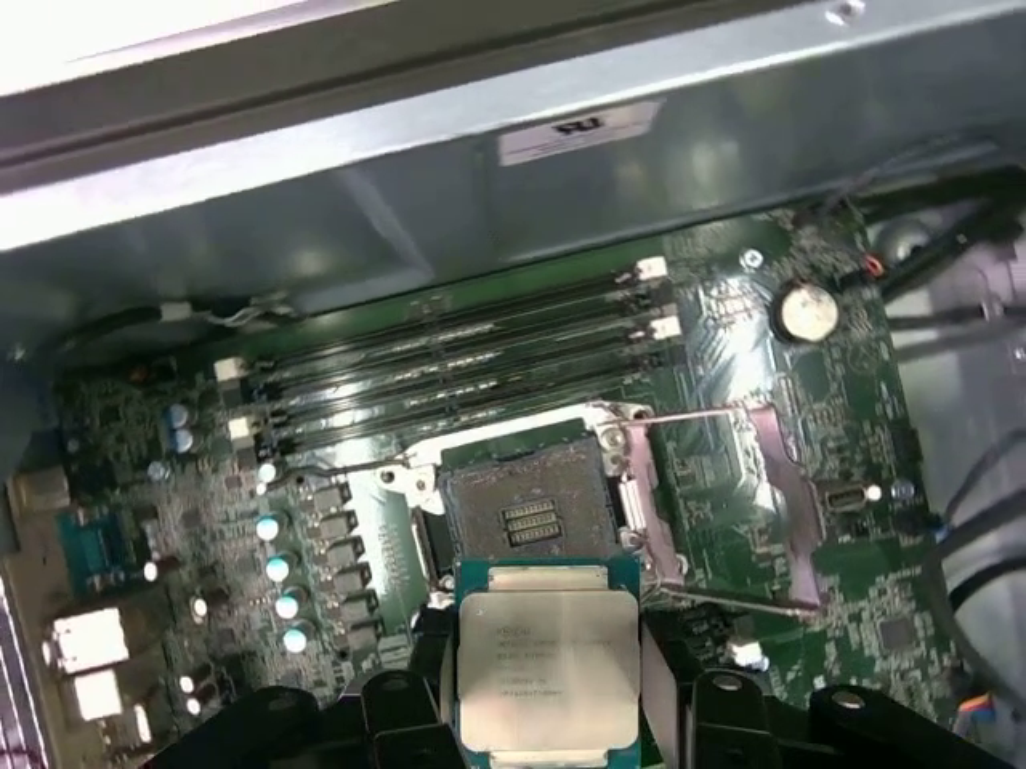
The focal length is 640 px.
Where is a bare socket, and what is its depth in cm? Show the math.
Location: (528, 515)
Edges: (396, 457), (653, 493)
Span in pixels = sqrt((653 - 396)**2 + (493 - 457)**2) = 260 px
Actual span ~ 9.3 cm
Depth = focal length * actual span / span in pixels = 640 * 9.3 / 260 = 22.9 cm
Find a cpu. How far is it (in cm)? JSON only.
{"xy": [547, 657], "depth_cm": 14.5}
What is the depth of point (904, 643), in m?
0.233
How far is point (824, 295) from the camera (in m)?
0.224
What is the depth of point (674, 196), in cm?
18.9
